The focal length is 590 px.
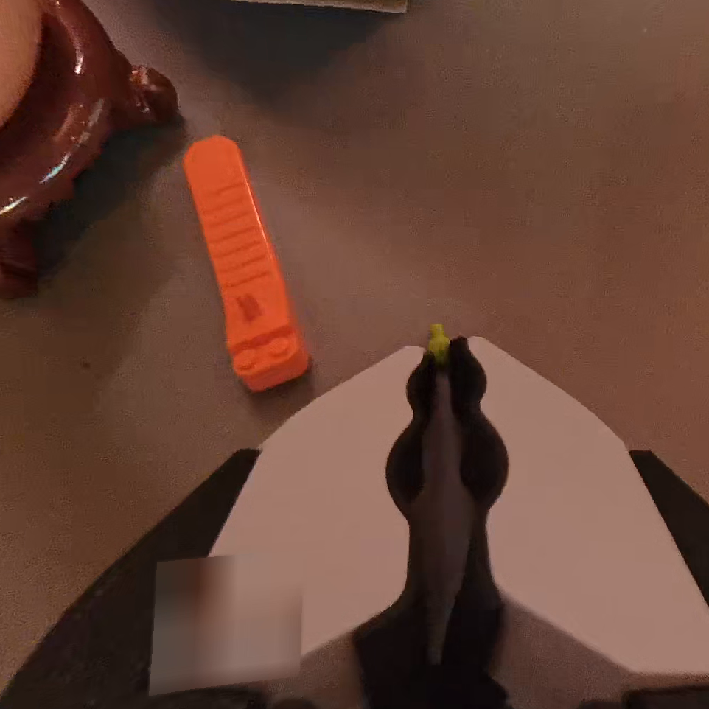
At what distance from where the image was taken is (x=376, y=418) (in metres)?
0.10

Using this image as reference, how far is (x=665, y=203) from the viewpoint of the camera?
144 millimetres

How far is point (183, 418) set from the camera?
0.16 meters

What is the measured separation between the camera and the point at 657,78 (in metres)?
0.15

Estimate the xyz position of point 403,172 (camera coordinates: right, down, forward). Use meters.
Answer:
(0.015, -0.048, 0.164)

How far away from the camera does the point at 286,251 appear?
0.17 metres

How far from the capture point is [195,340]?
0.16 metres

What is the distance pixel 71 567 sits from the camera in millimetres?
152

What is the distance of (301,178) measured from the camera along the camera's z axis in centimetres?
17.1

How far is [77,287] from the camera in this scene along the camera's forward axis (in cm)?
17.6
